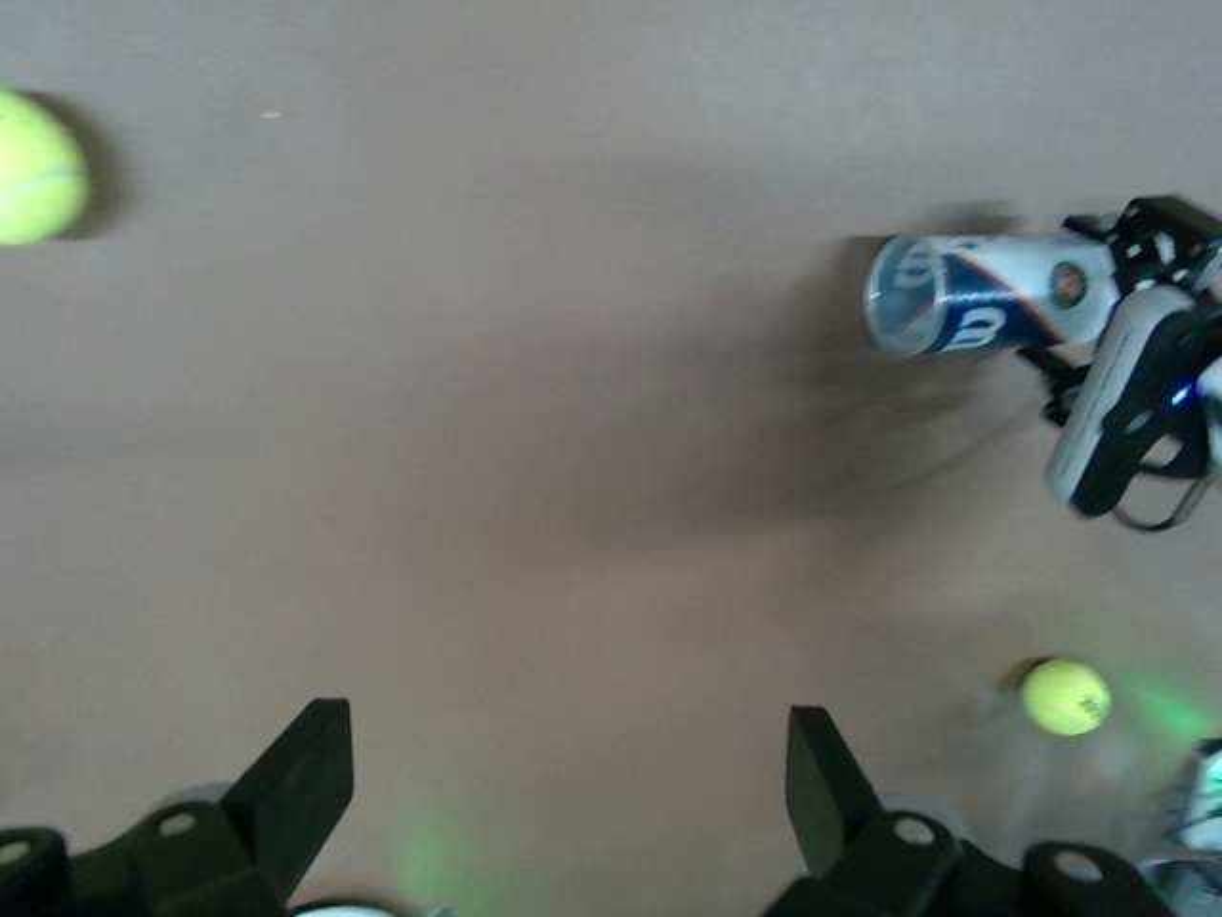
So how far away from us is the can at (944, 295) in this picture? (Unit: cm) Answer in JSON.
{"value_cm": 42.4}
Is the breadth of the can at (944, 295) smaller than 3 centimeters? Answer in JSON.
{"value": false}
